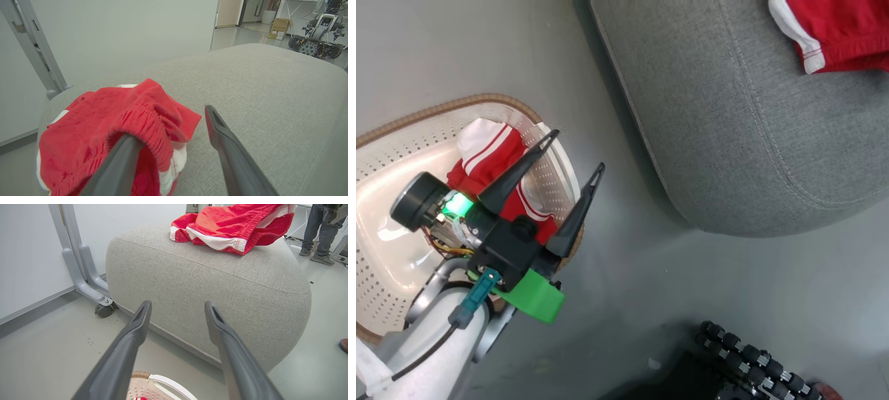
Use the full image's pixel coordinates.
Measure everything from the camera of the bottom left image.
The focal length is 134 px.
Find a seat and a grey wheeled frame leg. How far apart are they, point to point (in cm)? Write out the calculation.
Seat: at (203, 285), depth ≈ 27.0 cm
Grey wheeled frame leg: at (74, 271), depth ≈ 53.5 cm
Gap in the image plane ≈ 48.0 cm
Depth gap = 53.5 − 27.0 = 26.5 cm
Distance = √(gap in the image plane² + depth gap²) = √(48.0² + 26.5²) = 54.8 cm
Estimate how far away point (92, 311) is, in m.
0.563
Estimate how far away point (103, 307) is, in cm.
52.6
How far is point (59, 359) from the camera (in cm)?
39.2
